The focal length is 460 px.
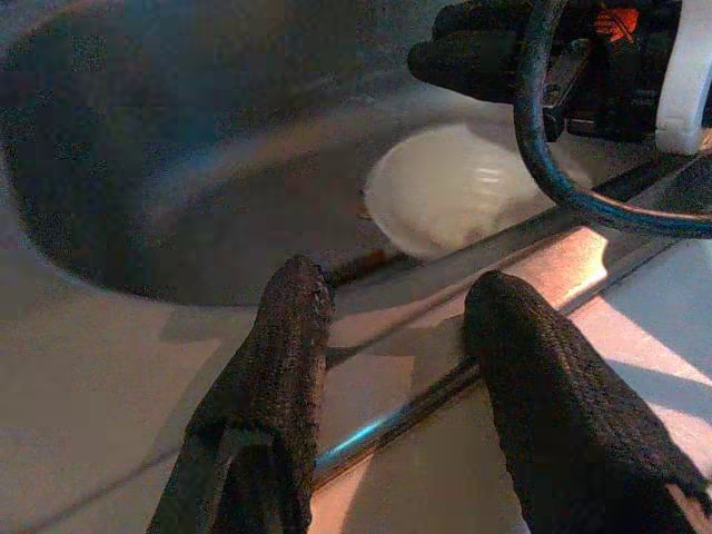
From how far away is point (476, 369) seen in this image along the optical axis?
0.10 metres

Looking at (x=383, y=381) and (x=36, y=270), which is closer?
(x=383, y=381)

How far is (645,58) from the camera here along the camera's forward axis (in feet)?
0.42

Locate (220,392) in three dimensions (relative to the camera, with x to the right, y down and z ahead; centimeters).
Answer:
(-2.0, 1.8, 6.4)

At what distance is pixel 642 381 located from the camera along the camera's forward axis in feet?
0.34

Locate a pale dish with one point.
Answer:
(451, 189)

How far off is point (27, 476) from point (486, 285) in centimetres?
9.7

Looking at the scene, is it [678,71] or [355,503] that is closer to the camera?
[355,503]

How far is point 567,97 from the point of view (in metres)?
0.14

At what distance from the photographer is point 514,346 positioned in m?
0.08

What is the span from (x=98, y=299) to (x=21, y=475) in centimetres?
4.1

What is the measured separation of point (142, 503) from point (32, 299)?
6.4 cm

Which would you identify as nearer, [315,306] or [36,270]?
[315,306]

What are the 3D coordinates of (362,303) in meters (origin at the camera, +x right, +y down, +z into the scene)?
(0.001, 0.008, 0.110)

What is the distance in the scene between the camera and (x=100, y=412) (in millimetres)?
94

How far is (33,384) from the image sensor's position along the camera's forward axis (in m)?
0.10

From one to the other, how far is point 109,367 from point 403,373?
6.6 centimetres

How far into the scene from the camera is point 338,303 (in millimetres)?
109
